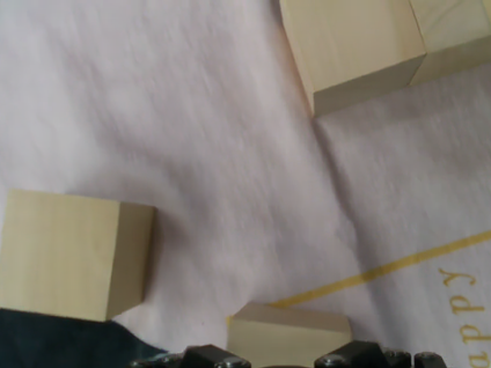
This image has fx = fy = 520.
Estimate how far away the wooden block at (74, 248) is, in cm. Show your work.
Physical size ~ 5.9 cm
Endpoints: (65, 316), (81, 197)
Apparent size = sqrt((81 - 65)**2 + (316 - 197)**2) = 120 px
Distance = focal length * physical size / apparent size = 520 * 5.9 / 120 = 25.6 cm
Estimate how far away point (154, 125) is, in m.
0.321
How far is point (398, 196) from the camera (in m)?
0.312
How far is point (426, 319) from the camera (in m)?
0.308
